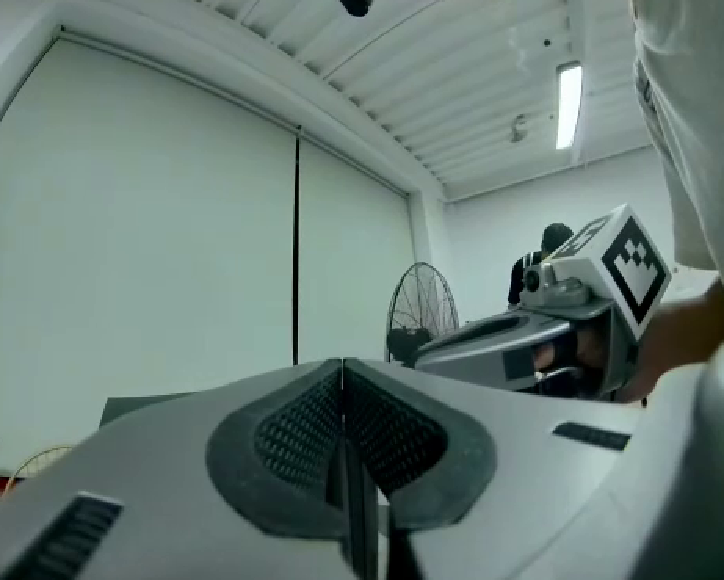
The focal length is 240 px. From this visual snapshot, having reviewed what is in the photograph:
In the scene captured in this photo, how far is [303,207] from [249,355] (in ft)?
2.97

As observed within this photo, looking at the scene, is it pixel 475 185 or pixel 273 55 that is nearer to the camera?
pixel 273 55

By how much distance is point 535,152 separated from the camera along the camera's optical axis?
2.07 meters

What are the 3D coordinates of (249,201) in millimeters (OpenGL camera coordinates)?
(-591, 457, -1104)

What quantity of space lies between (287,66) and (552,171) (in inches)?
113.41

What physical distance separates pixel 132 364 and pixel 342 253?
4.398 feet

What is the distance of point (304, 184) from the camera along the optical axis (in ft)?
4.53

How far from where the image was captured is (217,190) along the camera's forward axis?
0.96 metres

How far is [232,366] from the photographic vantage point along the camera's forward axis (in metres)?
1.03

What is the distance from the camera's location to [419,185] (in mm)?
2307

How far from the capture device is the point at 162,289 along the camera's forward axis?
798 millimetres

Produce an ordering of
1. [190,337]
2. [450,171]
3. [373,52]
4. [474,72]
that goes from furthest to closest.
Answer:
[450,171]
[474,72]
[373,52]
[190,337]

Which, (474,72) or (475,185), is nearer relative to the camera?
(474,72)

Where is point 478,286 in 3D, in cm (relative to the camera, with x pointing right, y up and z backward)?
(142.0, 2.0, -277.4)

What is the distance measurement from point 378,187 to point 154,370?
208.1 cm

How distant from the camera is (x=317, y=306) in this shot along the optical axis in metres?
1.44

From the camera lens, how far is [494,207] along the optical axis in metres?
2.63
